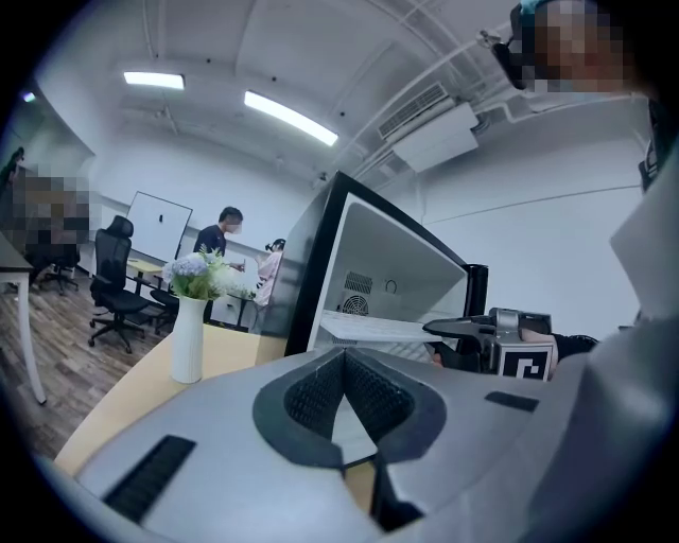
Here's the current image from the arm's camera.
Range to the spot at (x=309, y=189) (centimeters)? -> 294.2 cm
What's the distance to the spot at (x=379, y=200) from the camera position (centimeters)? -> 21.0 cm
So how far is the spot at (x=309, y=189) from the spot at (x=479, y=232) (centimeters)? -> 287.5 cm
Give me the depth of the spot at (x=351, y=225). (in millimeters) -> 250 mm
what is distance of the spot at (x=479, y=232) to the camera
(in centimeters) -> 125.6 cm
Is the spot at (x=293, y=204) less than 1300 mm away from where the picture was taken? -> nope
